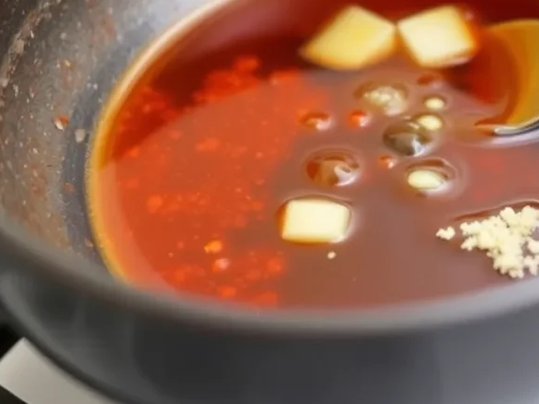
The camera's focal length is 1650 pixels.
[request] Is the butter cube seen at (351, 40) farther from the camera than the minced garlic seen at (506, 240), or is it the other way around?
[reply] butter cube
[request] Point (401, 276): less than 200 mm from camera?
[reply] no
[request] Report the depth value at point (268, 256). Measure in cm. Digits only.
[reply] 34.9
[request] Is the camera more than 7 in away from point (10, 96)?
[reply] yes
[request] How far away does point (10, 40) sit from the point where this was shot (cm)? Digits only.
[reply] 36.5
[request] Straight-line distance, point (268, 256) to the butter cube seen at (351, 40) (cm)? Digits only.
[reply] 7.1
